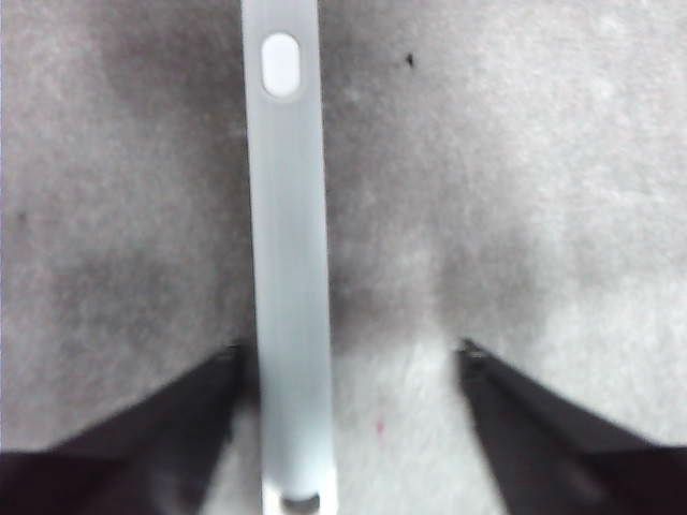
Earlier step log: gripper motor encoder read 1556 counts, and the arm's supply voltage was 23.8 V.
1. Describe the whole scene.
A narrow, flat strip with rounded slots runs from the top edge to the bottom edge of the view, lying on a worn, blotchy surface. Two out-of-focus gripper fingers reach in from the bottom corners, with the strip passing between them. A few small specks mark the surface.
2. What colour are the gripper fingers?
Black or very dark grey
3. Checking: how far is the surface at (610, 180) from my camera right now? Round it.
6 inches
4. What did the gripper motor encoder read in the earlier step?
The gripper motor encoder read 1556 counts.
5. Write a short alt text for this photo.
A long, flat strip with a hole near one end lies on a mottled surface, with two blurry gripper fingers at the bottom.
